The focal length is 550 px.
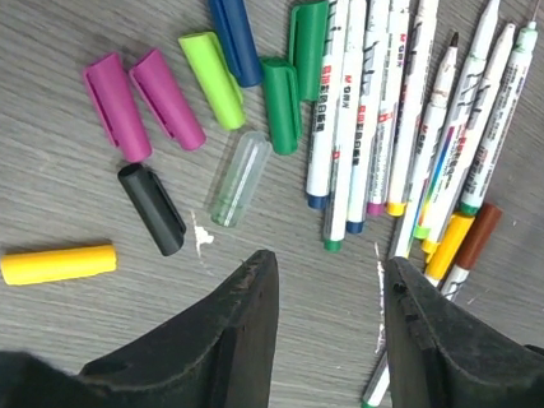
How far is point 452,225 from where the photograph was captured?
11.81 inches

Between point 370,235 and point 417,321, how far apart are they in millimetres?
205

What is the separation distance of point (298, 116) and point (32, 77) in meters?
0.101

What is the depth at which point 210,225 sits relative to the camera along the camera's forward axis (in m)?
0.257

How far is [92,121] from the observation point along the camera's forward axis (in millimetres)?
219

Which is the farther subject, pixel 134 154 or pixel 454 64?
pixel 454 64

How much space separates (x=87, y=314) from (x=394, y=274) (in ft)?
0.578

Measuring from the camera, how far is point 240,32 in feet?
0.695

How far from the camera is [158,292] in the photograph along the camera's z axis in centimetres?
26.3

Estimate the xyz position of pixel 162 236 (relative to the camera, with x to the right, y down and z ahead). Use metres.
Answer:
(-0.045, 0.014, 0.239)

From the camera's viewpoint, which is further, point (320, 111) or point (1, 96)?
point (320, 111)

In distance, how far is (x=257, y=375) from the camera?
0.360 ft

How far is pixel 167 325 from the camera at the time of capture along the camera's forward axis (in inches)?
3.78

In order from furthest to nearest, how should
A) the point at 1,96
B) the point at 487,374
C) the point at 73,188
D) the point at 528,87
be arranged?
the point at 528,87 > the point at 73,188 > the point at 1,96 > the point at 487,374

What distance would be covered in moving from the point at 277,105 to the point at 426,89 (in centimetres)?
8.2

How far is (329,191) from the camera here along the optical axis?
26.1 cm

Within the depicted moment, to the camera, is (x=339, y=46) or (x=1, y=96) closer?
(x=1, y=96)

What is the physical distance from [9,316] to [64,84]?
102mm

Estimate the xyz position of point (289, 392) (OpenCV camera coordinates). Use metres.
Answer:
(0.011, 0.109, 0.322)

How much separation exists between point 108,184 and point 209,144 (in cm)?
4.4

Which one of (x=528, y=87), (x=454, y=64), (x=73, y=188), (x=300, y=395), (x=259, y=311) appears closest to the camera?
(x=259, y=311)

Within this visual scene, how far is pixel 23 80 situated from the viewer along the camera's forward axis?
0.675 ft

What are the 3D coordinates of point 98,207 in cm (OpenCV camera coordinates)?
(-7.0, 0.1, 23.5)
